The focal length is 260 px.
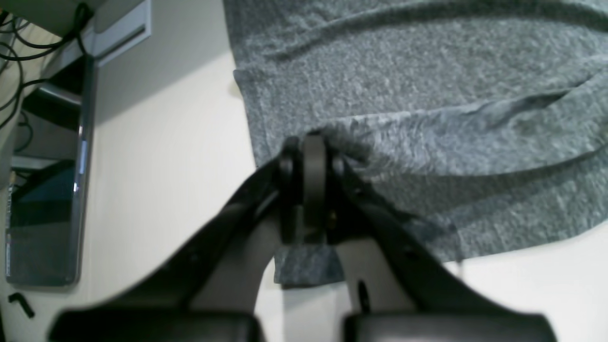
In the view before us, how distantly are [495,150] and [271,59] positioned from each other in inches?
8.29

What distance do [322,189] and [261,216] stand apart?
2.6 centimetres

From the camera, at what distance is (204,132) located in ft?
0.948

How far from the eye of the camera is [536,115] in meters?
0.152

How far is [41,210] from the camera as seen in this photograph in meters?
0.384

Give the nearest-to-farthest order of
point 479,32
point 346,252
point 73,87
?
point 346,252 → point 479,32 → point 73,87

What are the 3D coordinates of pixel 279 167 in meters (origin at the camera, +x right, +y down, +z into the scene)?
(-0.012, -0.002, 0.103)

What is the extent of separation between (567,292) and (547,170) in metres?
0.072

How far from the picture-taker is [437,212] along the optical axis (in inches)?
7.19

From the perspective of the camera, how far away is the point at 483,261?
0.547 ft

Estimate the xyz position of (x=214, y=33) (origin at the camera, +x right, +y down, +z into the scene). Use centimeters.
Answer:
(-11.4, -17.0, 31.1)

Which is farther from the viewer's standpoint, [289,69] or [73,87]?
[73,87]

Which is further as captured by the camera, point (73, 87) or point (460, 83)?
point (73, 87)

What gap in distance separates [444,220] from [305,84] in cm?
16.7

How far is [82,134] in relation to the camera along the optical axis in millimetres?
377

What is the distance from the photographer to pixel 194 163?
287 mm

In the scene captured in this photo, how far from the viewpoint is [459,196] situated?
0.582 feet

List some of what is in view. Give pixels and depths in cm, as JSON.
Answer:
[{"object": "dark screen", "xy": [47, 189], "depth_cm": 38.7}]
